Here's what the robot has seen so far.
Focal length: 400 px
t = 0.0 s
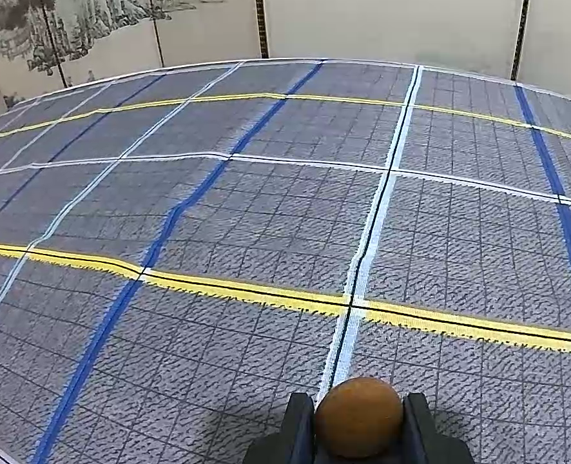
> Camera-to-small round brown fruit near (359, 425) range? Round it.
About 4 in
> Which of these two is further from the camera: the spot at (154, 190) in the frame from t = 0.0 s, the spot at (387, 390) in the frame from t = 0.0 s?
The spot at (154, 190) in the frame from t = 0.0 s
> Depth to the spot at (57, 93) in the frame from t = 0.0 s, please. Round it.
About 23 in
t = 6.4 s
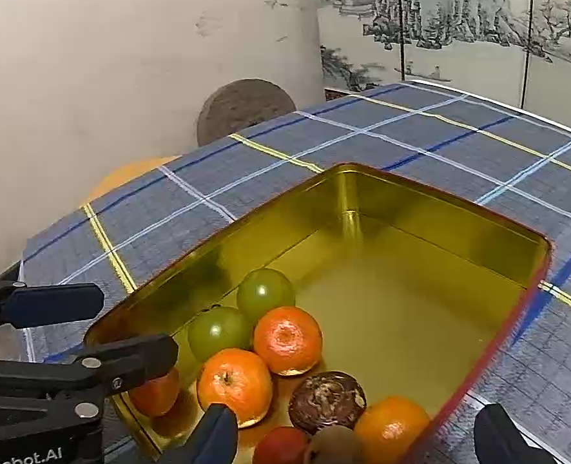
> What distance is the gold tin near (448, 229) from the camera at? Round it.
About 10 in
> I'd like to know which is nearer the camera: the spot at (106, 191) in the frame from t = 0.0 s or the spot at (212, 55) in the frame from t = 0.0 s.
The spot at (106, 191) in the frame from t = 0.0 s
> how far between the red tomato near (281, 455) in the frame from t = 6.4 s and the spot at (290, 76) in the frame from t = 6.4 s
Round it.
About 71 in
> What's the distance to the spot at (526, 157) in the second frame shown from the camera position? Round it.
About 15 in
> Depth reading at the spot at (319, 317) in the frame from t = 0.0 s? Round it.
About 6 in
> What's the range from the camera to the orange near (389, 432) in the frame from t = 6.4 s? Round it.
About 6 in
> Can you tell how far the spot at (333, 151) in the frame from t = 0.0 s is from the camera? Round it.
About 10 in
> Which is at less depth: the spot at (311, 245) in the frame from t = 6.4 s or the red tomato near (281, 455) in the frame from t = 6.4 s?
The red tomato near (281, 455) in the frame from t = 6.4 s
